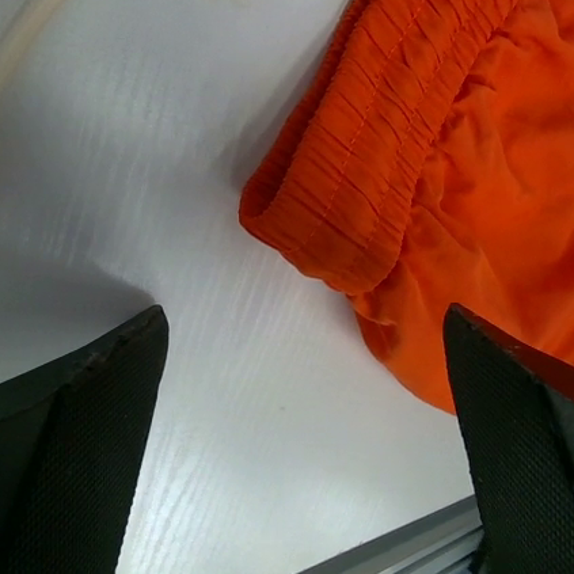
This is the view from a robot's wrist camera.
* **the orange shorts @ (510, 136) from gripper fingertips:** 12.6 cm.
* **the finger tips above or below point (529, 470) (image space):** Above.
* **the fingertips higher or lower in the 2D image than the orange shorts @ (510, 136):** Lower.
